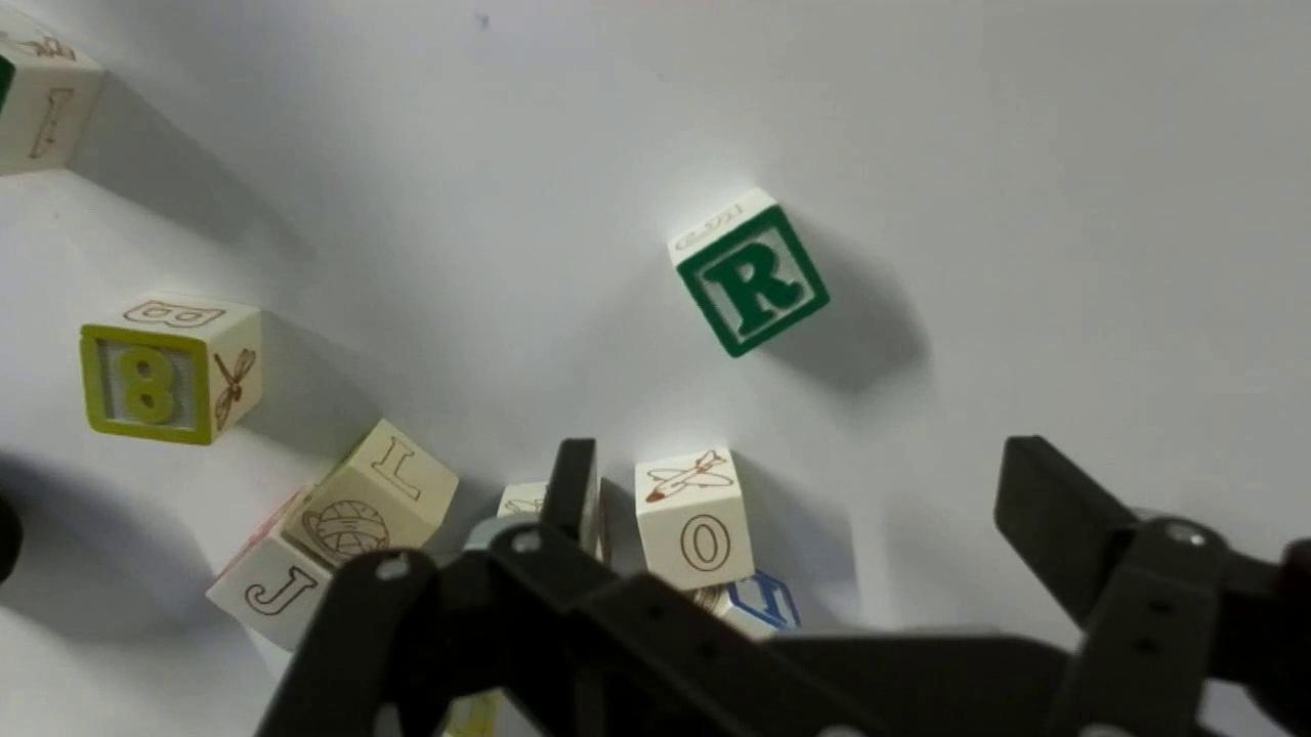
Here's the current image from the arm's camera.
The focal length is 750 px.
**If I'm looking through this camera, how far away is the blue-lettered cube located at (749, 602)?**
9.2 in

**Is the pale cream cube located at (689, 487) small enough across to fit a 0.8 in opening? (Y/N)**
N

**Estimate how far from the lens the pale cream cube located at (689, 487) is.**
8.7 in

